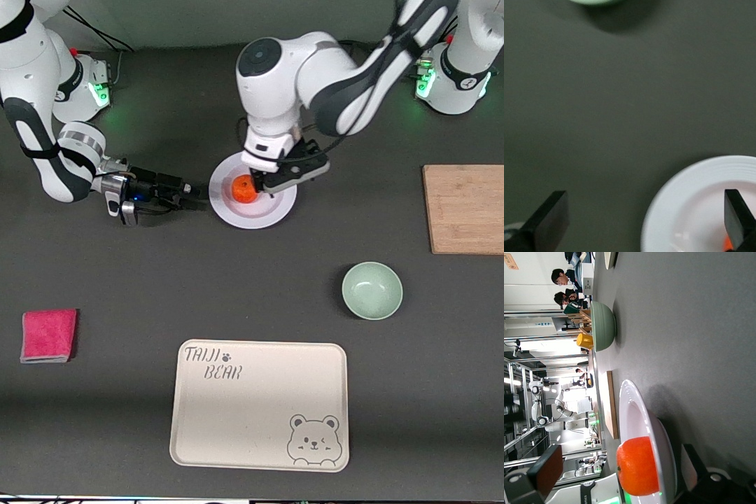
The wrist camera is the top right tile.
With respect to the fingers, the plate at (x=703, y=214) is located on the right.
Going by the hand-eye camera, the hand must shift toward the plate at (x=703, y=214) down.
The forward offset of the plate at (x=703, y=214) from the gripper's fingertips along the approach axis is 16 cm.
